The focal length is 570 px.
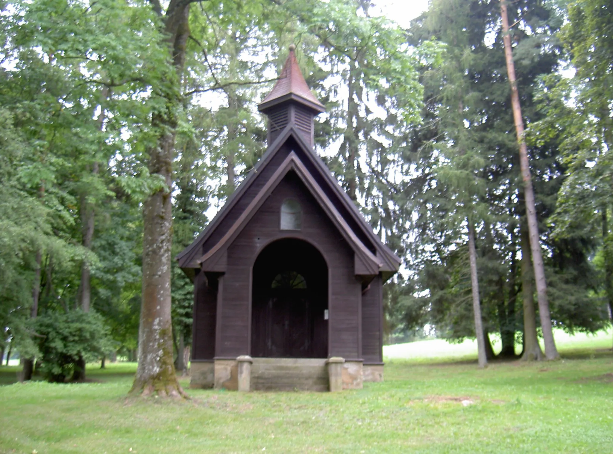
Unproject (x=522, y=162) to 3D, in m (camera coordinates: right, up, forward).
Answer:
(9.07, 2.71, 24.16)

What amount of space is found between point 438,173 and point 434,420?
15.9m

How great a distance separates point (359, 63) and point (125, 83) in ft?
21.8

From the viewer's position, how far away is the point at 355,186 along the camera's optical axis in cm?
2795

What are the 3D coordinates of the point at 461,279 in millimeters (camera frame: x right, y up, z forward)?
(7326, -2463, 27156)

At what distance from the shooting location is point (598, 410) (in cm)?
1019

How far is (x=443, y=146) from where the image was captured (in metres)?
24.9

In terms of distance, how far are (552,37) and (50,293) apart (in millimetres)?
25518

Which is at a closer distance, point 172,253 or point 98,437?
point 98,437

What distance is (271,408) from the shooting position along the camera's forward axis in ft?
36.2

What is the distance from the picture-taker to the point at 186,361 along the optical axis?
30.2 metres

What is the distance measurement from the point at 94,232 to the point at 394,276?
14.5 metres

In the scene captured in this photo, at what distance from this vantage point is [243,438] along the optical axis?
8266 mm

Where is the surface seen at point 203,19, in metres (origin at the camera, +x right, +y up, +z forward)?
(-2.76, 5.56, 15.37)

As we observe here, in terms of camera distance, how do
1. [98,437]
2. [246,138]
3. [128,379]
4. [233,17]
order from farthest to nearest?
[128,379] → [246,138] → [233,17] → [98,437]

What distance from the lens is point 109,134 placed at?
9930 millimetres

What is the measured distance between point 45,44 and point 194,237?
17.8 meters

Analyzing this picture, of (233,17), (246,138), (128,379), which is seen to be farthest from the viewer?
(128,379)

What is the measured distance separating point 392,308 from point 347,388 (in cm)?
1424

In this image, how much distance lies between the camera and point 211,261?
14.6 metres

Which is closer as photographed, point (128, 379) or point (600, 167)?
point (600, 167)

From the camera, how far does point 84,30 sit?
978 centimetres

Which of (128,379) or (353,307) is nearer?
(353,307)
